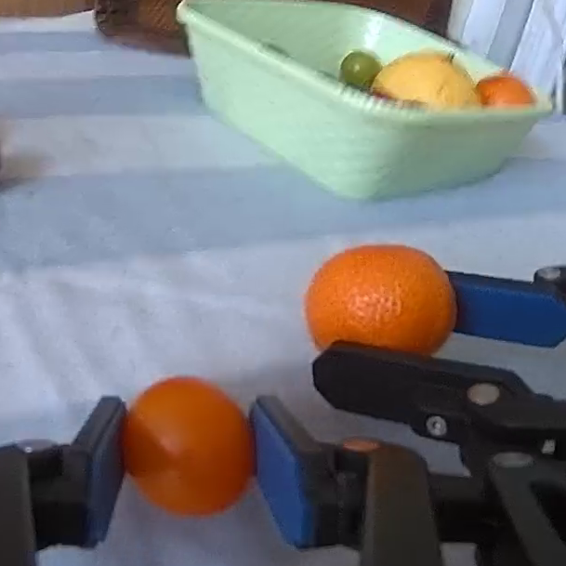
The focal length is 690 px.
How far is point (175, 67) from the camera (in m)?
0.440
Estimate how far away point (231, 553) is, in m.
0.157
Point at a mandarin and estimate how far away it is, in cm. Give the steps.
Pixel: (187, 443)
Edges: (189, 377), (189, 517)
Apparent span = 517 - 377 = 140 px
Actual span ≈ 2.9 cm
Distance from the camera = focal length * actual span / apparent span = 690 * 2.9 / 140 = 14.3 cm
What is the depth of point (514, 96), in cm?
34.7
